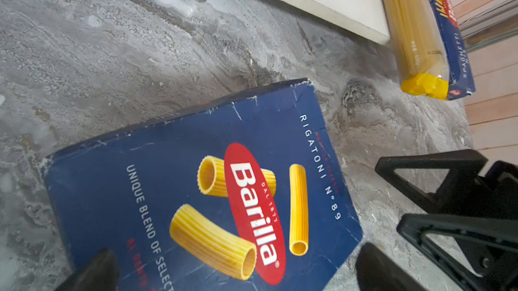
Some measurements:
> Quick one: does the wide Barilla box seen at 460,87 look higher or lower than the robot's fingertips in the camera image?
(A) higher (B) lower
(A) higher
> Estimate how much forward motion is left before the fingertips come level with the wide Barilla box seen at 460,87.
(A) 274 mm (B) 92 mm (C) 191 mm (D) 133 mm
(A) 274 mm
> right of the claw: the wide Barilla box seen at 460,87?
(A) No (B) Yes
(B) Yes
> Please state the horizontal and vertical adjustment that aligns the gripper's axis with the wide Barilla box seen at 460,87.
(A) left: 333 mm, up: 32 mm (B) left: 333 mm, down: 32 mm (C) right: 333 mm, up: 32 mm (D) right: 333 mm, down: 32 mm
(D) right: 333 mm, down: 32 mm
